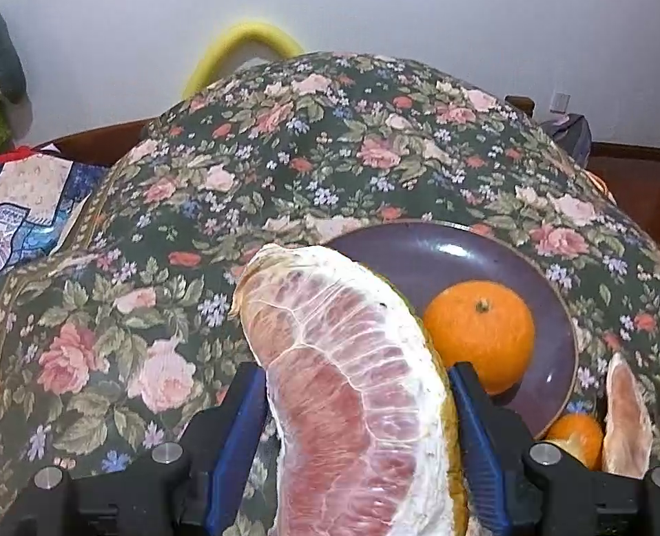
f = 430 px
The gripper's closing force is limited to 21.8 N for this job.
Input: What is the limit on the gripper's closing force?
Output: 21.8 N
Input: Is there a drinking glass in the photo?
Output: No, there is no drinking glass in view.
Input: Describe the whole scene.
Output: A gripper with blue pads holds a large wedge of pink citrus fruit over a surface covered in dark floral fabric. Behind it is a purple plate with an orange fruit on it, and more fruit lies at the right. A pale wall and a yellow curved object are in the background.
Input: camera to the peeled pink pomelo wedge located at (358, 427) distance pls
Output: 4 inches from the camera.
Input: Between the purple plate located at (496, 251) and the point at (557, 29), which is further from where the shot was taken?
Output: The point at (557, 29) is the farther one.
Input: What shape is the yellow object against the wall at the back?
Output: The part that shows is curved like an arch.
